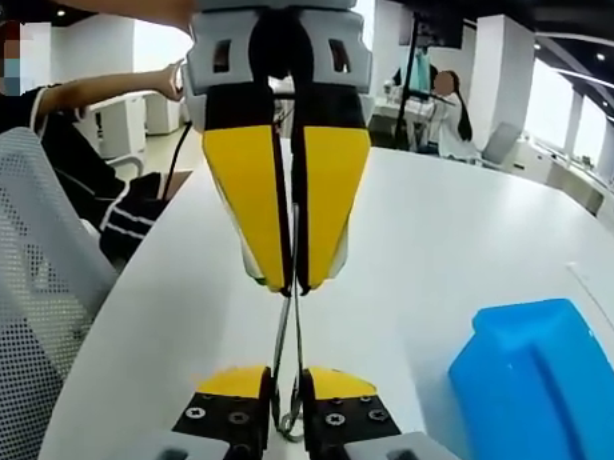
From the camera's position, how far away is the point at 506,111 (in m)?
3.028

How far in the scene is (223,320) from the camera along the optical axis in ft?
0.603

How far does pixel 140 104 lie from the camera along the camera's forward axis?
106.82 inches

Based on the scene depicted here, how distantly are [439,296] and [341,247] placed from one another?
0.624 feet

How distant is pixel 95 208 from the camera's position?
613mm

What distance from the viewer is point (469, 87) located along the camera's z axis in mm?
3575

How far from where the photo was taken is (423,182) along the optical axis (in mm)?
485

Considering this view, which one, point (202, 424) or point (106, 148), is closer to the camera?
point (202, 424)

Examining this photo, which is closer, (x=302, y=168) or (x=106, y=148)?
(x=302, y=168)

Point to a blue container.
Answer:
(547,410)

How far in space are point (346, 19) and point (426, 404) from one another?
0.217m

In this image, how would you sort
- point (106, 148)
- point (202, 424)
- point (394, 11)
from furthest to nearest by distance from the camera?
point (394, 11), point (106, 148), point (202, 424)

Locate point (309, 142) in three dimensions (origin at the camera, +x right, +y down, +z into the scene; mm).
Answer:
(1, -26, 80)

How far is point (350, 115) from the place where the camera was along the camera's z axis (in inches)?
3.36

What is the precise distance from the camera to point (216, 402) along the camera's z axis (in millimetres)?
73

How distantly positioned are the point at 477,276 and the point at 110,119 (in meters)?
3.469

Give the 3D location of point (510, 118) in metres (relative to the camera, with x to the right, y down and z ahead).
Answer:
(2.978, -1.647, 3.079)

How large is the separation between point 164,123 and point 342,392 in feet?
13.699
